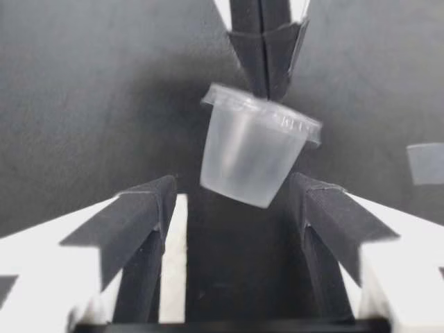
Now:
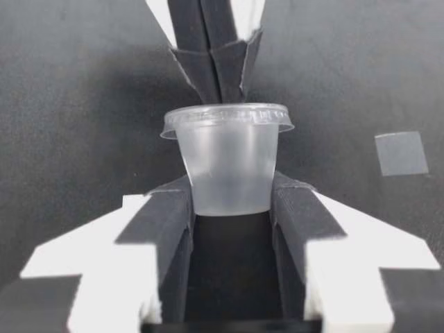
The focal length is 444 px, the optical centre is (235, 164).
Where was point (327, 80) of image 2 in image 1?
[361, 91]
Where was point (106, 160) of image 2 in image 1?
[149, 161]
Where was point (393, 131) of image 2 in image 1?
[425, 142]
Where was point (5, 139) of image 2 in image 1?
[55, 138]
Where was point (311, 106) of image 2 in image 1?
[346, 116]
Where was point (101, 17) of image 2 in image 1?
[147, 27]
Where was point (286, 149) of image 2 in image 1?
[321, 156]
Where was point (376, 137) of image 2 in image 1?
[408, 148]
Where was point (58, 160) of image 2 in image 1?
[104, 159]
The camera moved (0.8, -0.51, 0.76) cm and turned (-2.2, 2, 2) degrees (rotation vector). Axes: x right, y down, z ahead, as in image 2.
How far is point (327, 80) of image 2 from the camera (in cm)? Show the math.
In image 1: (361, 91)
Lens distortion: small
Corrected for the turn = (361, 91) rotated by (2.2, -2, -2) degrees = (342, 70)
Shift in x = 342 - 327 = 15 px
Pixels from centre = 342 - 235 = 107 px
Depth = (focal length * move right - pixels from centre * move ahead) / shift = (444 * 0.8 - 107 * 0.76) / 15 = (355.2 - 81.32) / 15 = 273.88 / 15 = 18.3 cm
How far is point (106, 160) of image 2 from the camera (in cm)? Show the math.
In image 1: (149, 161)
Lens distortion: small
Corrected for the turn = (149, 161) rotated by (2.2, -2, -2) degrees = (132, 147)
Shift in x = 132 - 106 = 26 px
Pixels from centre = 132 - 235 = -103 px
Depth = (focal length * move right - pixels from centre * move ahead) / shift = (444 * 0.8 - (-103) * 0.76) / 26 = (355.2 - (-78.28)) / 26 = 433.48 / 26 = 16.7 cm
